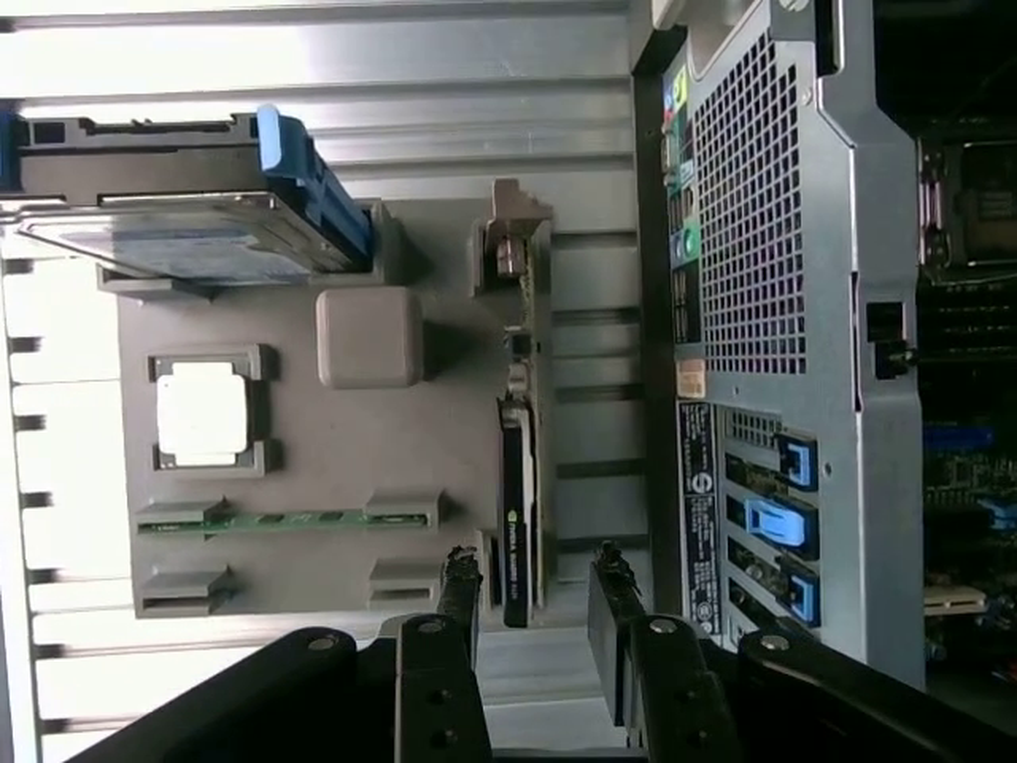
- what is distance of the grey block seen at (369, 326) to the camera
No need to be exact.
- 18 centimetres.
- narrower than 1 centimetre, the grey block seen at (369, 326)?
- No.
